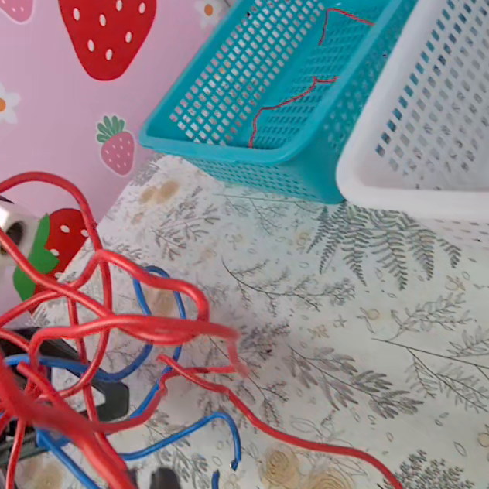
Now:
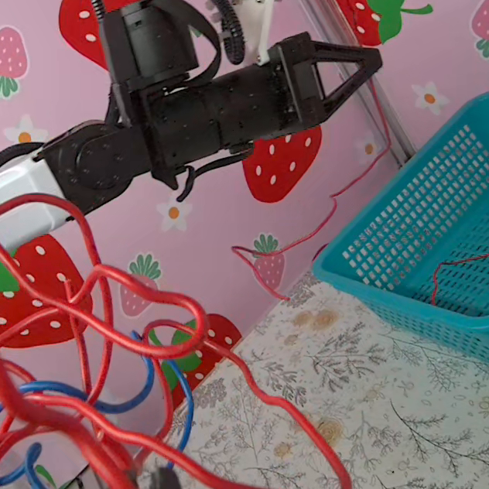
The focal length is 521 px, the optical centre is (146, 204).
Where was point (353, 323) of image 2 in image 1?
[192, 188]
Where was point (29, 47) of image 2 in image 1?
out of view
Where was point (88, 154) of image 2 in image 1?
moved
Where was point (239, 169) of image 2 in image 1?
[68, 45]
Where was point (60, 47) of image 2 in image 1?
out of view
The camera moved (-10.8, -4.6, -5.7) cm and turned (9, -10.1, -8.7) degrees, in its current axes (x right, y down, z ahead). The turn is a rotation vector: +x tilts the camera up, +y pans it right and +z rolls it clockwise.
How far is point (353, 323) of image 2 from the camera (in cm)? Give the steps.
Same point in image 1: (192, 188)
Lens distortion: small, but non-square pixels can throw off triangulation
Estimated depth ~ 69.0 cm
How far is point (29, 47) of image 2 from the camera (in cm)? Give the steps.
Same point in image 1: out of view, so can't triangulate
Estimated depth ~ 75.9 cm
